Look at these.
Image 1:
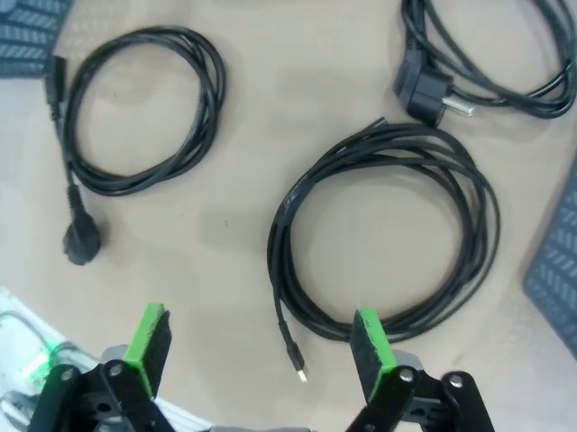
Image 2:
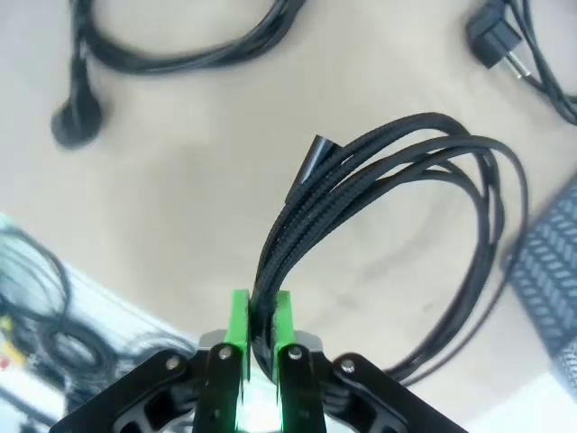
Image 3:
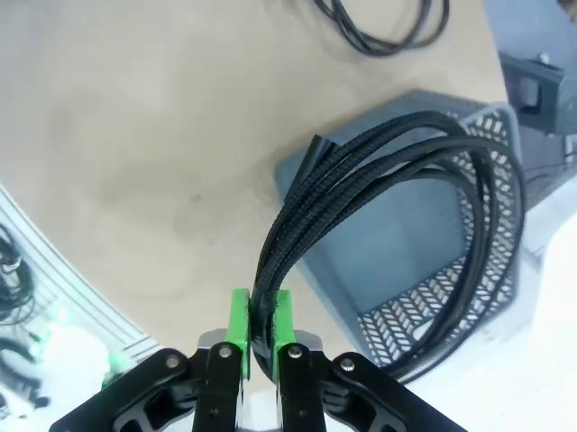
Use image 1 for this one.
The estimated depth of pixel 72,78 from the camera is 9.3 inches.
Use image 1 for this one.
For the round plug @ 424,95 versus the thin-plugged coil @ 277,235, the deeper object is the thin-plugged coil.
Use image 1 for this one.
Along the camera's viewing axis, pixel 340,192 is 9.0 inches out.
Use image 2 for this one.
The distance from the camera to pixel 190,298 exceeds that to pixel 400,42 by 4.5 inches.
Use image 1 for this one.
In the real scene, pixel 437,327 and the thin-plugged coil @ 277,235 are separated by 6.0 inches, point to point.
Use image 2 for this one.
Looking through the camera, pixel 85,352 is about 22.9 inches away.
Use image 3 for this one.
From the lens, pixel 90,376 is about 22.4 inches away.
